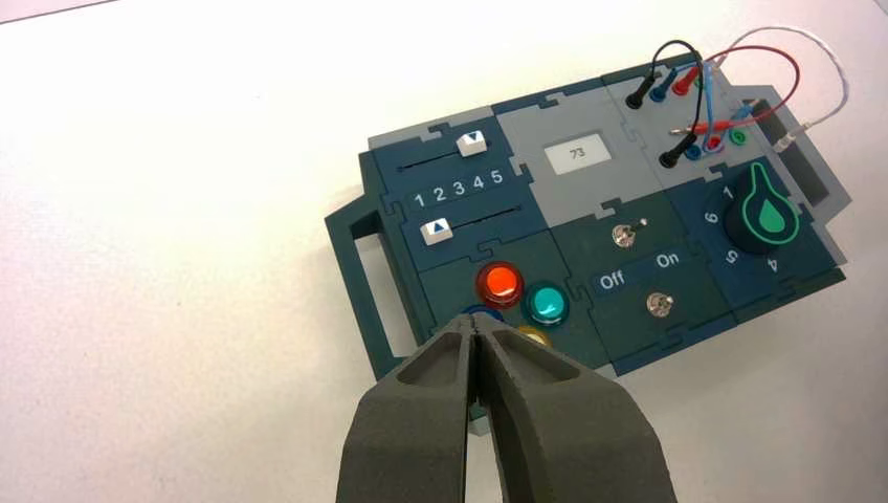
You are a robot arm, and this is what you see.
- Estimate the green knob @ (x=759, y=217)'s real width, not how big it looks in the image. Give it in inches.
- 2 in
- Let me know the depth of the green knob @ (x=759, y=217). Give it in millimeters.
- 317 mm
